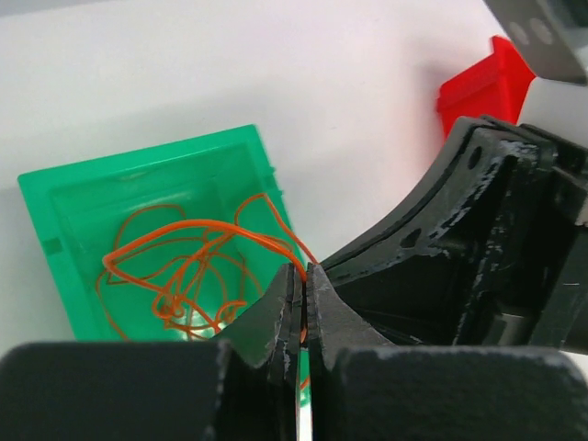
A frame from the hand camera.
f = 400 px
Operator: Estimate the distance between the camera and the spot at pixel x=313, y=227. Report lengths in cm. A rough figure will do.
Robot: 32
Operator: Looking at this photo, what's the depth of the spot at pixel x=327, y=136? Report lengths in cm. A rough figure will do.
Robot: 34
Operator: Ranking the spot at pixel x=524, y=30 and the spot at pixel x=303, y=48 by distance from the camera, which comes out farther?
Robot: spot at pixel x=303, y=48
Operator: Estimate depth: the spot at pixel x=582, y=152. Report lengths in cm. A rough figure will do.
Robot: 11
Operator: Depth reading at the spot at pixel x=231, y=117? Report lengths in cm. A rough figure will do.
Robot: 31
